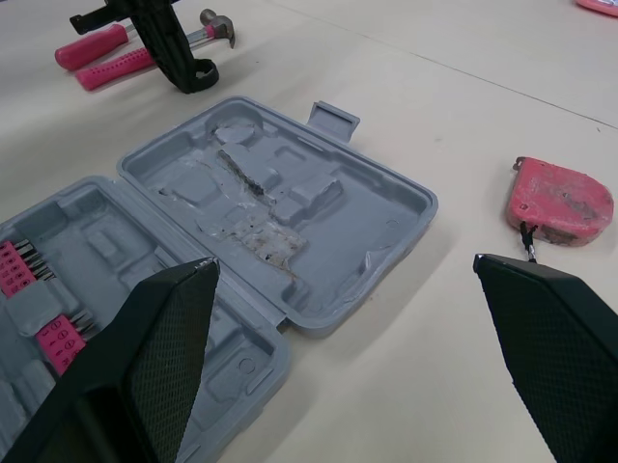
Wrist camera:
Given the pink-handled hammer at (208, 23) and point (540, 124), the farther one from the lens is the pink-handled hammer at (208, 23).
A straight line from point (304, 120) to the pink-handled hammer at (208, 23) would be 21.3 cm long.
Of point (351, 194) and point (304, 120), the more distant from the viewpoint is point (304, 120).
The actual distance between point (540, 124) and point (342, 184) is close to 18.3 cm.
